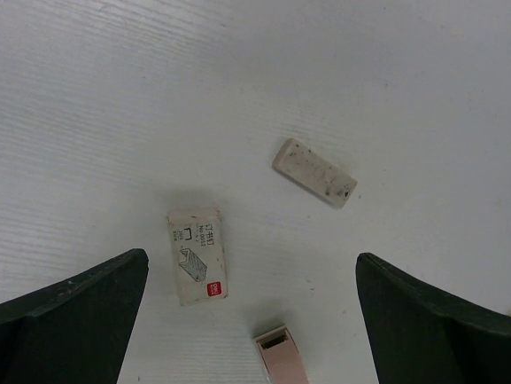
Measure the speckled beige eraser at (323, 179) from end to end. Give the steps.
Physical size ≈ 5.4 cm
Endpoints: (279, 150), (349, 196)
Apparent size = √((349 − 279)² + (196 − 150)²) = 84 px
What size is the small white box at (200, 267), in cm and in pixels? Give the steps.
Physical size ≈ 5.4 cm
Endpoints: (193, 210), (205, 300)
Apparent size = √((205 − 193)² + (300 − 210)²) = 91 px
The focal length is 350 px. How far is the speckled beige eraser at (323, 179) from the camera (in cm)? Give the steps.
Depth = focal length × physical size ÷ apparent size = 350 × 5.4 ÷ 84 = 22.5 cm
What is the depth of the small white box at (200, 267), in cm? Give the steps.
Depth = focal length × physical size ÷ apparent size = 350 × 5.4 ÷ 91 = 20.8 cm
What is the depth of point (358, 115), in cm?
22.2
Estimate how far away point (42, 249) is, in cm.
19.0
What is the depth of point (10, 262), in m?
0.186
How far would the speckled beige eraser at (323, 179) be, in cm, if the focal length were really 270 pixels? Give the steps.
Depth = focal length × physical size ÷ apparent size = 270 × 5.4 ÷ 84 = 17.4 cm
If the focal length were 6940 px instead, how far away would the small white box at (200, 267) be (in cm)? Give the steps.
Depth = focal length × physical size ÷ apparent size = 6940 × 5.4 ÷ 91 = 411.8 cm
